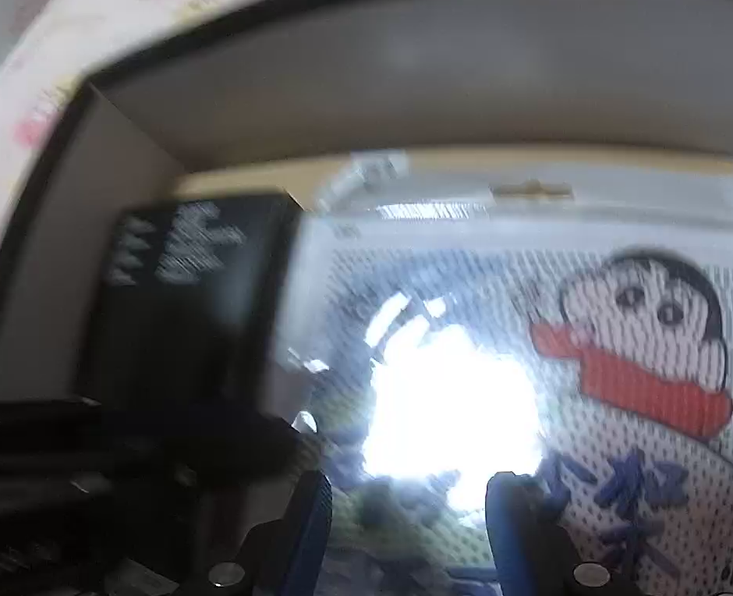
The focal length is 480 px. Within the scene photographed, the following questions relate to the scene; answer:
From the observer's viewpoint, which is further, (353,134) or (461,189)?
(353,134)

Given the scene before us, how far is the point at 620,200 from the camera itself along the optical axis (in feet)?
0.47

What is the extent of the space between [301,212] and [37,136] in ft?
1.33

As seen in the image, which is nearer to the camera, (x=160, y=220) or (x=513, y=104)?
(x=513, y=104)

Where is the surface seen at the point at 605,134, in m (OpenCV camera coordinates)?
(0.094, -0.069, 0.170)

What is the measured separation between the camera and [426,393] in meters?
0.14

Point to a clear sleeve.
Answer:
[647, 370]

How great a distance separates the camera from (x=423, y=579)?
4.73 inches

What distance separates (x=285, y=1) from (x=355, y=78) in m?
0.04

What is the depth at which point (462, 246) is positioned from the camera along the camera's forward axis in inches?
5.98

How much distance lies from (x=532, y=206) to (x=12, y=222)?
0.21m

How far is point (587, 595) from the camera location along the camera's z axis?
62mm

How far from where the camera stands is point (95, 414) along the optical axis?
0.14 m

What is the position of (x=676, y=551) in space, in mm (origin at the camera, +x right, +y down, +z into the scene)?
(82, 66, 95)

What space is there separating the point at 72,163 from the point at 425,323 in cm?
18.2

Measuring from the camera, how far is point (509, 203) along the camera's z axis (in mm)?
156

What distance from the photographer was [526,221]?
0.479 ft

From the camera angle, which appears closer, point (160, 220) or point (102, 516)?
point (102, 516)
